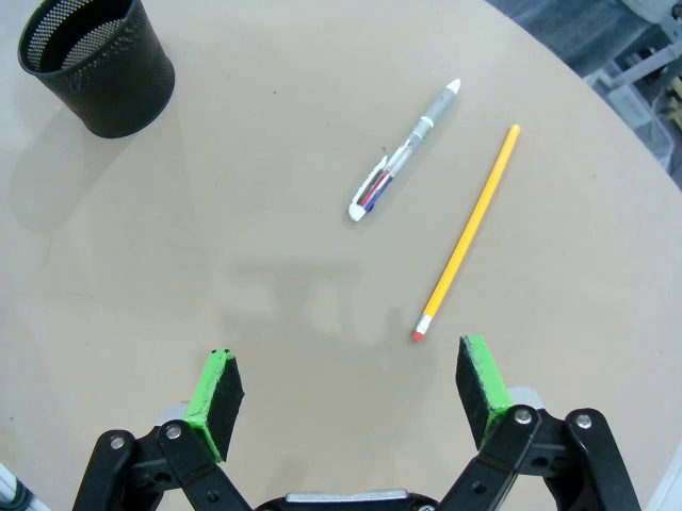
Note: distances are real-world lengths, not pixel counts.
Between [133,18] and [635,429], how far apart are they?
514mm

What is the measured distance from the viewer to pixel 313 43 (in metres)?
0.26

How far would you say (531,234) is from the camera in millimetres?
274

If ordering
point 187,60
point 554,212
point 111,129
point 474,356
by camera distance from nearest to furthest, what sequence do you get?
point 474,356 → point 111,129 → point 187,60 → point 554,212

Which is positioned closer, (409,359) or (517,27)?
(409,359)

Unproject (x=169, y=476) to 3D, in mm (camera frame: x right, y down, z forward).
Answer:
(-45, 55, 83)

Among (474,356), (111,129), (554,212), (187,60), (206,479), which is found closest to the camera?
(206,479)

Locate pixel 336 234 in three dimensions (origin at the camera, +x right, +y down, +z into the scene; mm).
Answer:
(-4, -20, 252)

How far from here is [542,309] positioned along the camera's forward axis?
0.27 metres

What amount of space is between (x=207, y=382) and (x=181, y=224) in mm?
156

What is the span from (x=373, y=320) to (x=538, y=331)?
13.2cm

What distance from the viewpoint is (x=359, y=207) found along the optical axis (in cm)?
24.9

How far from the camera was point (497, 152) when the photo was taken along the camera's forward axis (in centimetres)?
27.5

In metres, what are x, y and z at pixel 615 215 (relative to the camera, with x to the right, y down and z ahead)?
(0.250, -0.046, 0.290)

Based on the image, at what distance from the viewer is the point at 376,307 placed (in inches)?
9.92

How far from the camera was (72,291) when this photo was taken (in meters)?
0.22

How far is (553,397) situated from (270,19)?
0.38 metres

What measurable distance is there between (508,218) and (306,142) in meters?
0.16

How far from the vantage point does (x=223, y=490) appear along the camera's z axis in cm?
6.9

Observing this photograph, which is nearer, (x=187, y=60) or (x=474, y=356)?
(x=474, y=356)

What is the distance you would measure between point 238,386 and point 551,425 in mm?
102

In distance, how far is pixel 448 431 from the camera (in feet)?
0.83
